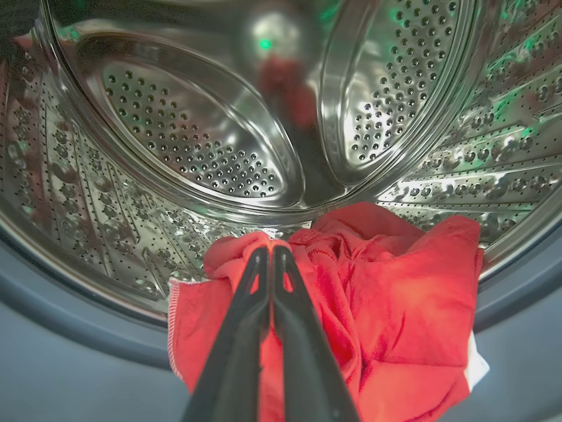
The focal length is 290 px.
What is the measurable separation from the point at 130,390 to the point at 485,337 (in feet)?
0.64

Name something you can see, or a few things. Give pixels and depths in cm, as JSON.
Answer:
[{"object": "steel drum", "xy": [187, 140], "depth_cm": 41.7}, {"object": "red clothes", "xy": [403, 292], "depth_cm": 16.3}]

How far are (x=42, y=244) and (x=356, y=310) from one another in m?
0.18

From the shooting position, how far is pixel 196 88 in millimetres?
374

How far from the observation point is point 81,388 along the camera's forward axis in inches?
4.89

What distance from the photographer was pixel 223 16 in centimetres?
32.6

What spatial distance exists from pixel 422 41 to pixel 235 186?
317mm

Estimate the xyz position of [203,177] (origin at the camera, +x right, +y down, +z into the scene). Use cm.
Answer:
(-12.0, -5.1, 44.6)

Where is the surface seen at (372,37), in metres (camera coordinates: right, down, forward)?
(0.109, -0.207, 0.348)

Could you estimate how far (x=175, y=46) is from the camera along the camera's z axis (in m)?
0.34

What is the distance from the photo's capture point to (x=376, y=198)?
0.44 metres

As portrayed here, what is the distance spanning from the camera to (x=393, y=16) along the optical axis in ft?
1.11

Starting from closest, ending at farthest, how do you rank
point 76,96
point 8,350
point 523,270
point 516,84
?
point 8,350 → point 523,270 → point 516,84 → point 76,96

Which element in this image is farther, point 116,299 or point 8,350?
point 116,299

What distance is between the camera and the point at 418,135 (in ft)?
1.39

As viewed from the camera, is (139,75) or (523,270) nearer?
(523,270)

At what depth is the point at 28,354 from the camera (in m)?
0.12

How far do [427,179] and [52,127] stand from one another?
1.494ft
